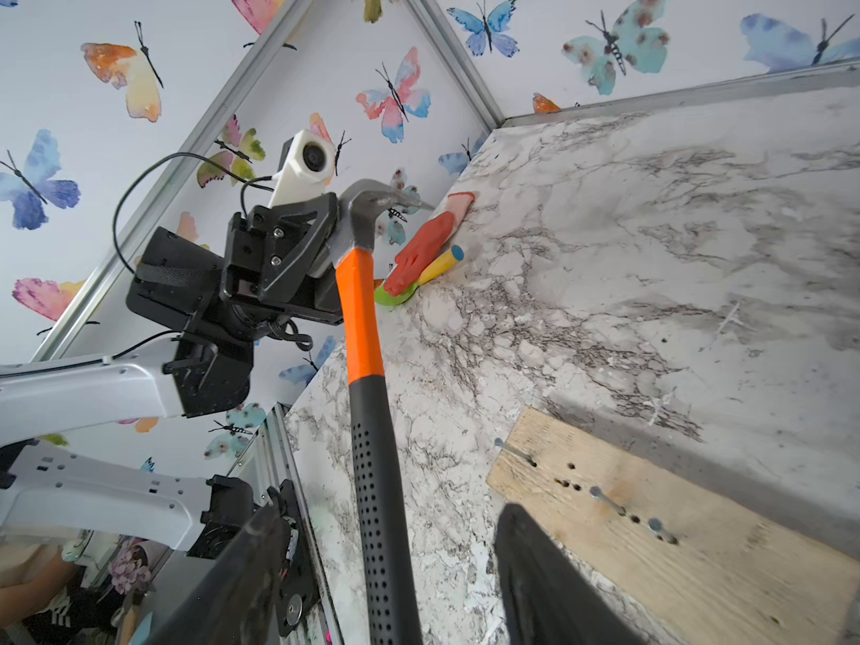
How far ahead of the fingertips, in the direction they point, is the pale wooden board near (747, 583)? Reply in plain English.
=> Looking down the gripper's axis, the fingertips are behind the pale wooden board near (747, 583) by 5.7 cm.
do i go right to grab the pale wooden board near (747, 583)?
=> yes
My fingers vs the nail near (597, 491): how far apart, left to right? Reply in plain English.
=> The left/right displacement of the nail near (597, 491) relative to the tool tip is 16.0 cm to the right.
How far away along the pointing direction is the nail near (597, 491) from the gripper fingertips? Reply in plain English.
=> Looking down the gripper's axis, the fingertips are behind the nail near (597, 491) by 12.6 cm.
